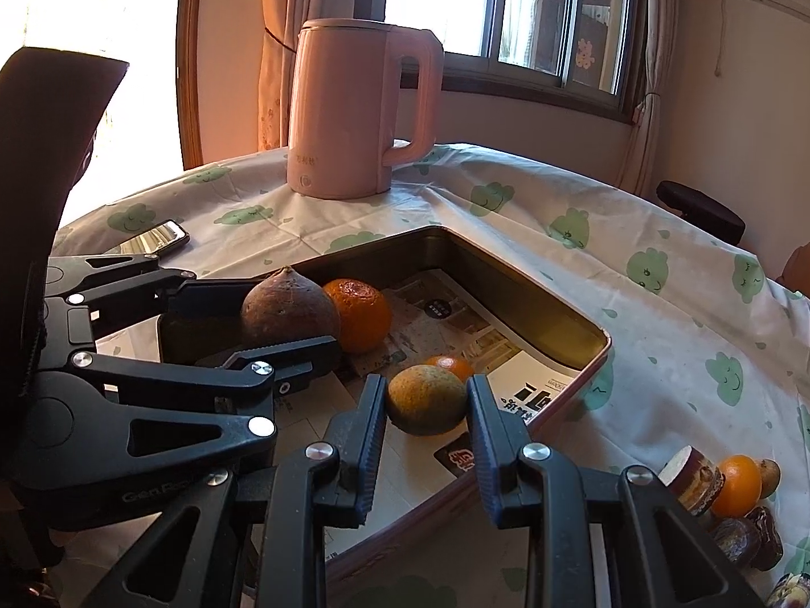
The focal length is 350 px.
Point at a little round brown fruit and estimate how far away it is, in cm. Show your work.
Position in the image: (426, 400)
Edges: (426, 364), (426, 435)
Span in pixels = 435 - 364 = 71 px
True span ≈ 2.3 cm
Depth = focal length × true span / span in pixels = 350 × 2.3 / 71 = 11.3 cm
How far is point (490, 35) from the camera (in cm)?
112.6
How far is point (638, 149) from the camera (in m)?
1.76
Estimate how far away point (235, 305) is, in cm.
15.3
